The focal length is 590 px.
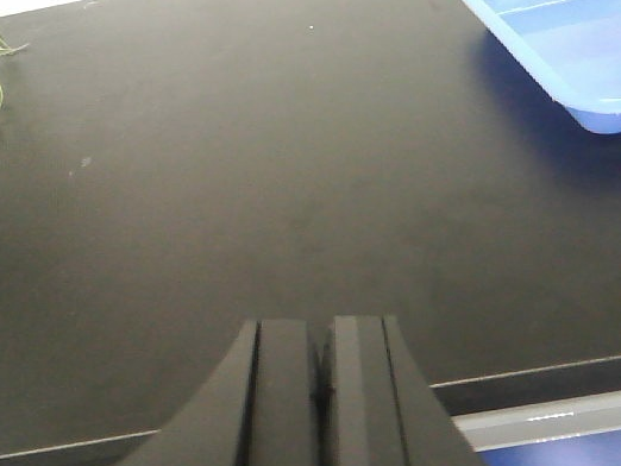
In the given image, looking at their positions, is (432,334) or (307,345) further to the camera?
(432,334)

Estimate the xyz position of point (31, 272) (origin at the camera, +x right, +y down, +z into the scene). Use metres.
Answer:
(-0.168, 0.024, 0.361)

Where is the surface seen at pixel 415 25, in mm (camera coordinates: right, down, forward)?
(97, -191, 535)

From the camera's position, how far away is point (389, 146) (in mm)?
390

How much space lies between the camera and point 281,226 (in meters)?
0.347

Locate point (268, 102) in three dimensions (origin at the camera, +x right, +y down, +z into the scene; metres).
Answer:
(-0.034, -0.105, 0.473)

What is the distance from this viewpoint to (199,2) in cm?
71.0

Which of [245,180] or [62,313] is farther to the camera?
[245,180]

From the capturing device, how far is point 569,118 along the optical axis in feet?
1.226

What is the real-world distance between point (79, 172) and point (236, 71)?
17.1cm

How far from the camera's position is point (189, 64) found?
0.566 m

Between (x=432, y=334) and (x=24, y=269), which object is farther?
(x=24, y=269)

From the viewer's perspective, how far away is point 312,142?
0.413 meters

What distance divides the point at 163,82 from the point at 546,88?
13.59 inches

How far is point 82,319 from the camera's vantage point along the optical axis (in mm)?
320

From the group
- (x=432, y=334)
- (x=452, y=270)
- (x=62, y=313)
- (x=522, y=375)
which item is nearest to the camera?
(x=522, y=375)

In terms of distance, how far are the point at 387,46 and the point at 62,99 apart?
1.008 ft

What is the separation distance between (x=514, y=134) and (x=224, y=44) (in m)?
0.336

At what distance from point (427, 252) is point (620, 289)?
0.293 feet

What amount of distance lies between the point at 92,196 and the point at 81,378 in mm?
163

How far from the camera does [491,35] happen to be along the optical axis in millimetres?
486

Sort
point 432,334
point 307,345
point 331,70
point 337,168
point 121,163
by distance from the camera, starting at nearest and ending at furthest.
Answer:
point 307,345 < point 432,334 < point 337,168 < point 121,163 < point 331,70

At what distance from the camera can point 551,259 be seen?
0.940ft
